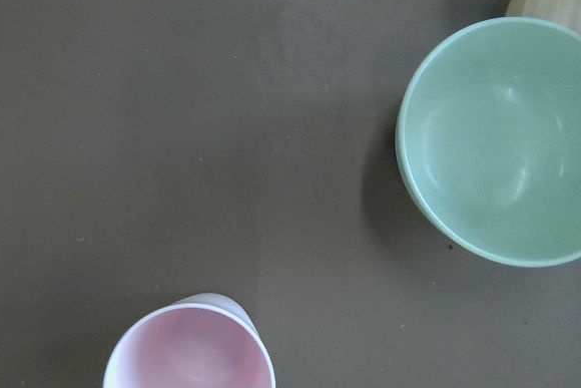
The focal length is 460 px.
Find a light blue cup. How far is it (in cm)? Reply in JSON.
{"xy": [488, 126], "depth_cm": 29.5}
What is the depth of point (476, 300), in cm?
29.4
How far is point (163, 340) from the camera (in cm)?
28.2
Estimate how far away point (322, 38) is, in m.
0.31
